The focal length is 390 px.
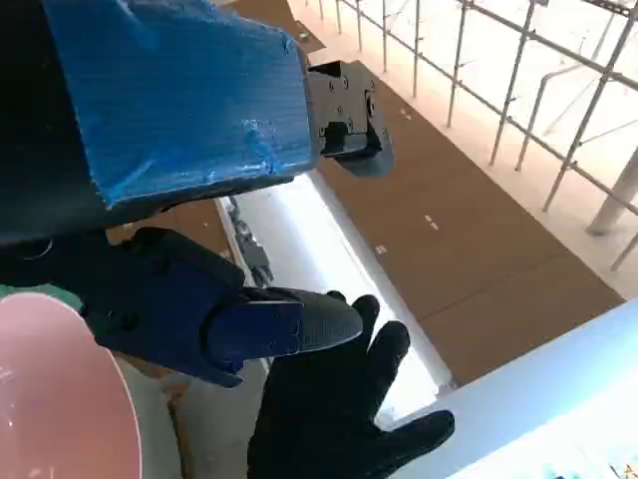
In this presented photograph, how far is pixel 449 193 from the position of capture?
2.10 metres

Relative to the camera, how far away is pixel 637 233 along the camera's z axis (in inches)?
77.72

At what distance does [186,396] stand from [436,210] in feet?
4.79

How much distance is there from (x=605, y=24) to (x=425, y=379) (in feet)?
6.80

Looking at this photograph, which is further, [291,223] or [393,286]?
[291,223]

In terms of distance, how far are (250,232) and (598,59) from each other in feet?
7.31

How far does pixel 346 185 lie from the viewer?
2313 millimetres

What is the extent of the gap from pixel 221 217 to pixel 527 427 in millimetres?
1887

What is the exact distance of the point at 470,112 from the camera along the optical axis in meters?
2.82

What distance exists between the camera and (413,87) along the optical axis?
316.1cm

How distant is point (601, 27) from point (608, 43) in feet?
0.30

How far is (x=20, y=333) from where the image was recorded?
286 mm

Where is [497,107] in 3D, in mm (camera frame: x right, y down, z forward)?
(1233, -921, 2657)

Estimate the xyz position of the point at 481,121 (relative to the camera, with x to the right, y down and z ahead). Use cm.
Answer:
(116.1, -85.2, 274.8)

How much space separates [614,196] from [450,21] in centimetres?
178.1

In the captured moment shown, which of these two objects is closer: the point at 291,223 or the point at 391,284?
the point at 391,284

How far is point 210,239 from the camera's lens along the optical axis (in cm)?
221.1

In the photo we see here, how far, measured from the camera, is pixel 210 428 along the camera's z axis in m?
1.35

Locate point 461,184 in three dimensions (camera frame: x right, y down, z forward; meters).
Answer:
(0.781, -0.315, 2.125)

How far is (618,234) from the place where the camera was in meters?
2.03
